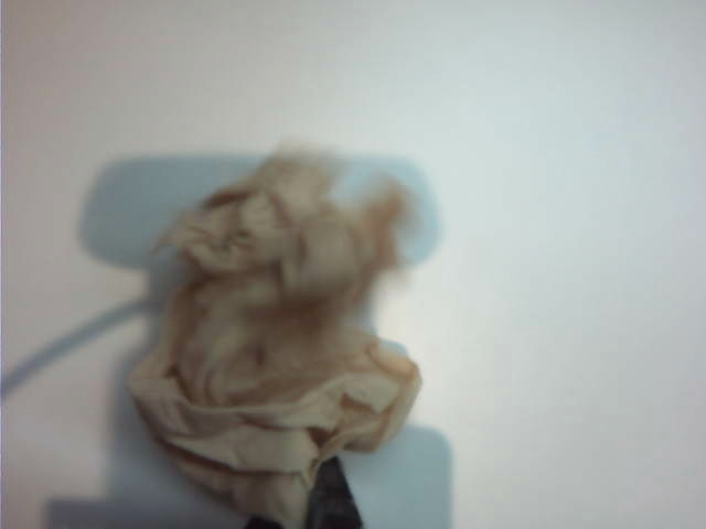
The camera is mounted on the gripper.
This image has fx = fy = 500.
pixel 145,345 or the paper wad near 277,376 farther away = pixel 145,345
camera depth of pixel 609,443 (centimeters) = 12
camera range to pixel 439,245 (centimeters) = 12
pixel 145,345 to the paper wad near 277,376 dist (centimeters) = 4
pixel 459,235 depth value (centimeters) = 13
